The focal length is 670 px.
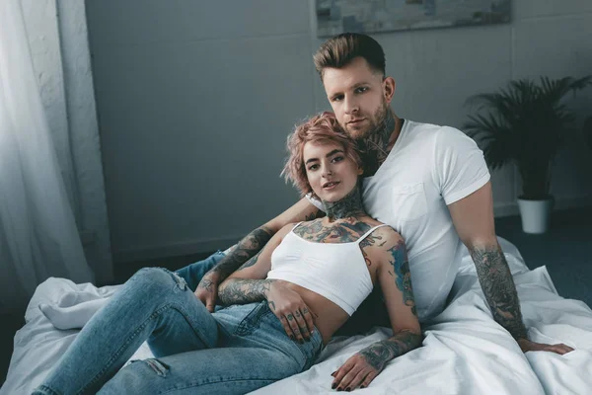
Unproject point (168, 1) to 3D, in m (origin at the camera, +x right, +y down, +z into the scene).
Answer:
(-0.74, -1.14, 3.89)

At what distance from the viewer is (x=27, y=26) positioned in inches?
132

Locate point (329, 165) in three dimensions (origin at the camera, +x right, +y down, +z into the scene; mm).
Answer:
(98, -95, 1984)

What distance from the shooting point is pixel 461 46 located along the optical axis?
4.31 m

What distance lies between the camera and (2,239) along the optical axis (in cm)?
322

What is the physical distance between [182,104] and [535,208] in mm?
2251

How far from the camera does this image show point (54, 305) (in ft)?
6.89

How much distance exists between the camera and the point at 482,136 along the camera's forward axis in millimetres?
4430

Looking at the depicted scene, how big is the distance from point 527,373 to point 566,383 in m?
0.09

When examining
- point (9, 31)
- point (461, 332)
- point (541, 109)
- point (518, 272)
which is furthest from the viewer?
point (541, 109)

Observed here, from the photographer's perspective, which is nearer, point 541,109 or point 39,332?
point 39,332

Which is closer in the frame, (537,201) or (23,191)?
(23,191)

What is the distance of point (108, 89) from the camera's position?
3.91 meters

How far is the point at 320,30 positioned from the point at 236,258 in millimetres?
2221

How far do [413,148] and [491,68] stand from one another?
8.84 feet

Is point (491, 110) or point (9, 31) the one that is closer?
point (9, 31)

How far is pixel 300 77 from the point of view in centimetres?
414

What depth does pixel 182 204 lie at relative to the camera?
4141 millimetres

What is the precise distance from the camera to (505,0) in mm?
4254

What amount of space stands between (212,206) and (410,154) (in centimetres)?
240

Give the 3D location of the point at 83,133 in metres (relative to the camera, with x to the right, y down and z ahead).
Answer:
(-1.13, -0.34, 3.57)

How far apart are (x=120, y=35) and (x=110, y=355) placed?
2709 millimetres

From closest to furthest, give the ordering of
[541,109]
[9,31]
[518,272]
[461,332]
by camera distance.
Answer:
[461,332]
[518,272]
[9,31]
[541,109]
